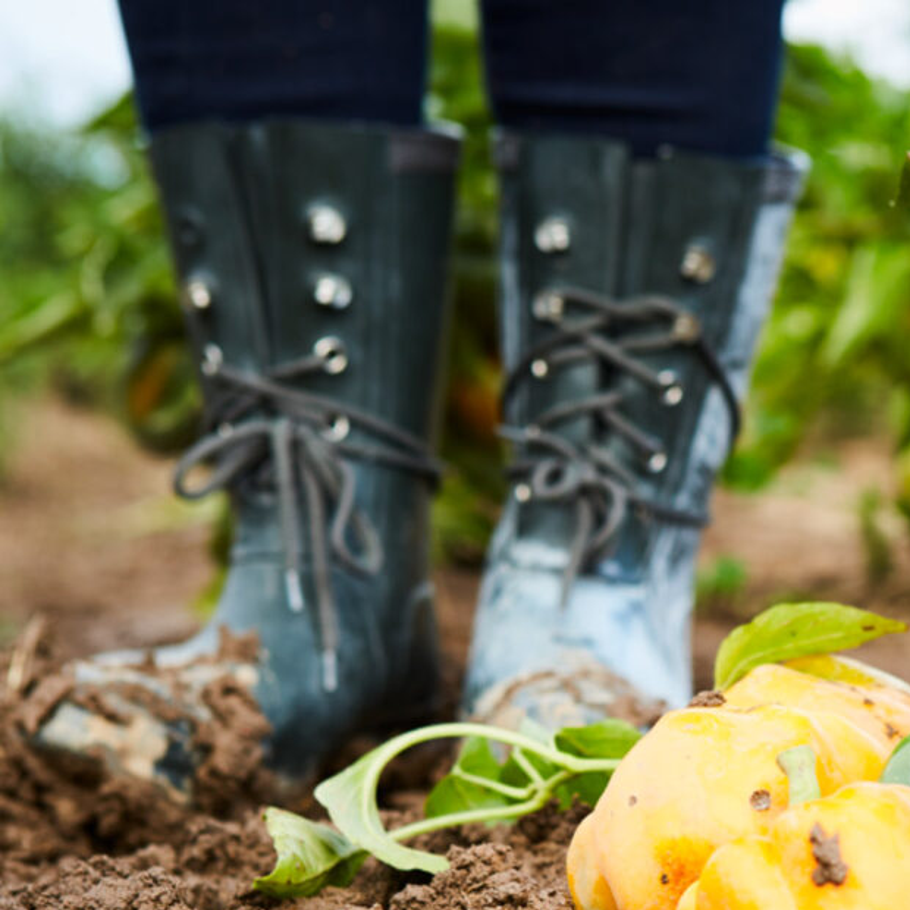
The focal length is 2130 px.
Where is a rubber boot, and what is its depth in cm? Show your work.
Pixel: (297, 439)
Edges: (266, 758), (339, 126)
Size in pixels = √((339 - 266)² + (758 - 126)²) = 636 px
True size ≈ 26.4 cm
Distance = focal length · true size / size in pixels = 2130 · 26.4 / 636 = 88.4 cm
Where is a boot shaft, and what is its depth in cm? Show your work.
Pixel: (633, 259)
Edges: (627, 571), (646, 160)
Size in pixels = √((646 - 627)² + (571 - 160)²) = 411 px
True size ≈ 17.2 cm
Distance = focal length · true size / size in pixels = 2130 · 17.2 / 411 = 89.1 cm
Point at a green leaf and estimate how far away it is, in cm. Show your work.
Pixel: (796, 636)
Edges: (718, 655), (903, 621)
Size in pixels = √((903 - 718)² + (655 - 621)²) = 188 px
True size ≈ 6.0 cm
Distance = focal length · true size / size in pixels = 2130 · 6.0 / 188 = 68.0 cm
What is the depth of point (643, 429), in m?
0.90
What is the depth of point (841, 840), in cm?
57.1
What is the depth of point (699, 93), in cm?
86.7
